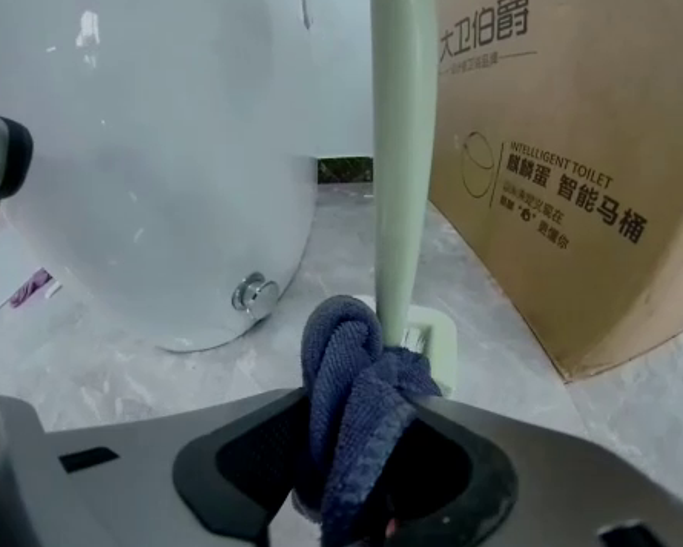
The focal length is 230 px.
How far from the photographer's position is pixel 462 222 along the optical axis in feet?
1.54

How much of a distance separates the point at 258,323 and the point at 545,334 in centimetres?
39.4

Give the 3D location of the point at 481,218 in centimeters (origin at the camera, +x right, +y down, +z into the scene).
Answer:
(26.7, -10.5, 39.7)

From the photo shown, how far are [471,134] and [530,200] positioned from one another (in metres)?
0.21

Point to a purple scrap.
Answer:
[26, 289]

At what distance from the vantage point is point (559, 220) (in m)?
0.22

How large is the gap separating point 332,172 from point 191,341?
0.75m

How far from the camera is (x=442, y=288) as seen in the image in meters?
0.36

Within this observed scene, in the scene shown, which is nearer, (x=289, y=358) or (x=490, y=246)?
(x=289, y=358)

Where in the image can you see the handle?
[393, 109]

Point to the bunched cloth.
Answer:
(343, 357)

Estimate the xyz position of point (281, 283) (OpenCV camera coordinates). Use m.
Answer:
(-0.086, 0.014, 0.326)

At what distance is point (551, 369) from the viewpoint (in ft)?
0.72

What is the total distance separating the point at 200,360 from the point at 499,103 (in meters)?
0.58

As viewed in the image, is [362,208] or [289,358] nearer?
[289,358]

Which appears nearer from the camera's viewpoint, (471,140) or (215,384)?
(215,384)

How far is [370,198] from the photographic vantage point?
0.70m

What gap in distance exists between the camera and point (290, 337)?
28.8 cm

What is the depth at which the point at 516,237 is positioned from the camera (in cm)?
30.1

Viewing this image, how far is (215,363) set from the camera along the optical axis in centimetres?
25.6
